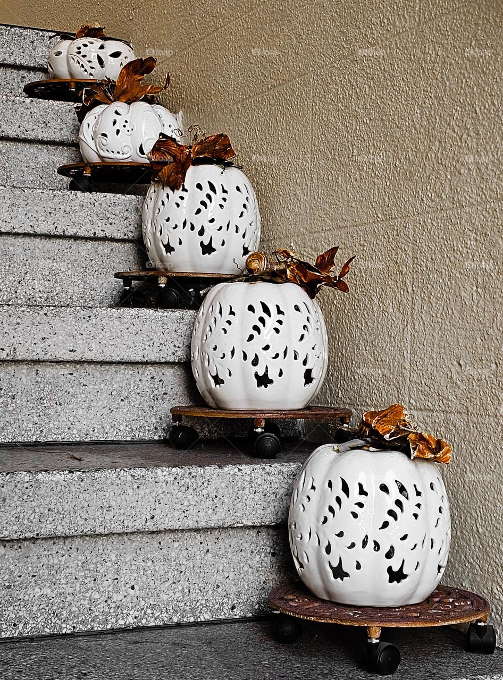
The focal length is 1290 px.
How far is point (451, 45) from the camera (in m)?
1.816
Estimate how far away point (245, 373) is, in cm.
188.9
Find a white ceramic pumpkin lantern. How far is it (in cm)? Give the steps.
Location: (369, 527)
Edge pixels: (299, 474), (439, 580)
Size in pixels = sqrt((439 - 299)**2 + (580 - 474)**2) = 176 px
Actual size ~ 22.2 cm
Depth = focal length * actual size / size in pixels = 1290 * 22.2 / 176 = 162.7 cm
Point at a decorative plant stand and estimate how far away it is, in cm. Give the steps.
Location: (384, 617)
Edge pixels: (269, 607), (492, 628)
Size in pixels = sqrt((492 - 269)**2 + (628 - 607)**2) = 224 px
Actual size ~ 28.2 cm
Depth = focal length * actual size / size in pixels = 1290 * 28.2 / 224 = 162.4 cm
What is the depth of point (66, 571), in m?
1.739
